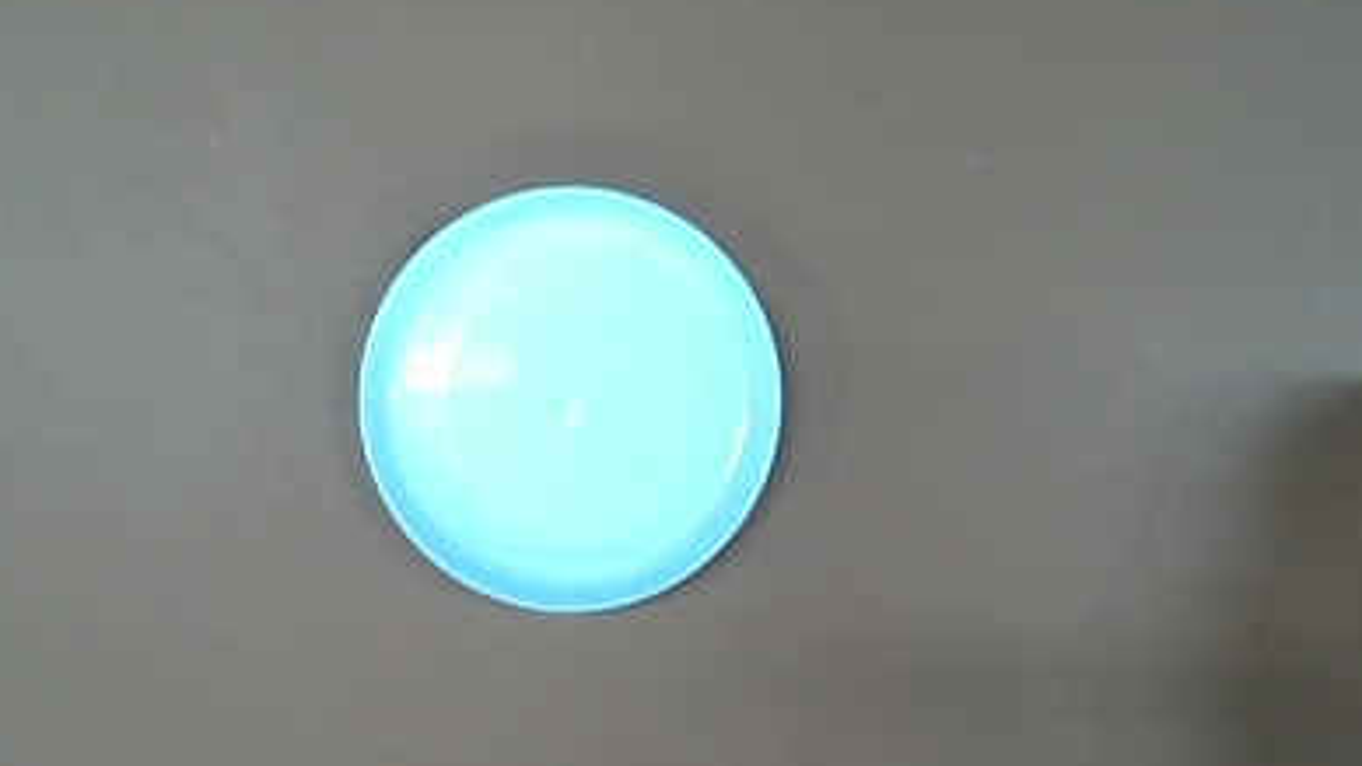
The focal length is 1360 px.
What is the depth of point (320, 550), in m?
0.621
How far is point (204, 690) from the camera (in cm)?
62.6
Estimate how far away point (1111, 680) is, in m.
0.625
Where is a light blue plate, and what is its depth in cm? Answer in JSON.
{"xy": [568, 365], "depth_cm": 60.6}
